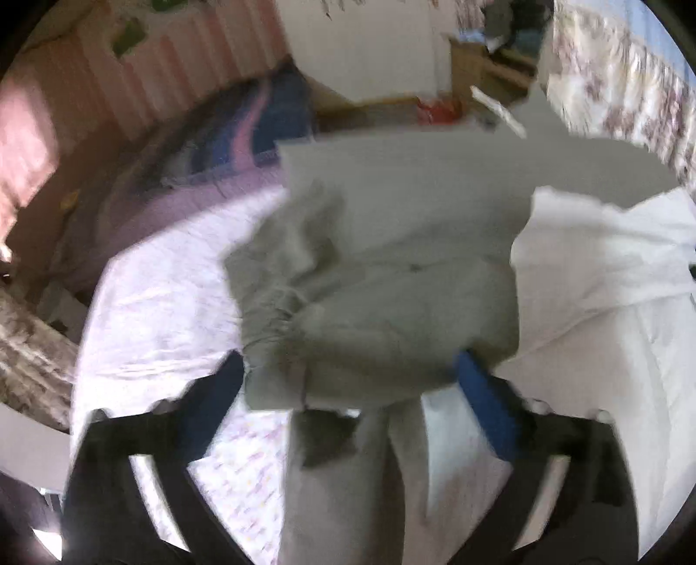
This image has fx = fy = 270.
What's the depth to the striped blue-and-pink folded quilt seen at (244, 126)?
99.3 cm

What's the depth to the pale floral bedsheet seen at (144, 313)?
20.8 cm

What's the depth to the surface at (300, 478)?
9.2 cm

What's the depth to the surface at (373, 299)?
13.1 cm

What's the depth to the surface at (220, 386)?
8.2 cm

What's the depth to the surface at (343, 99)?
196.7 cm

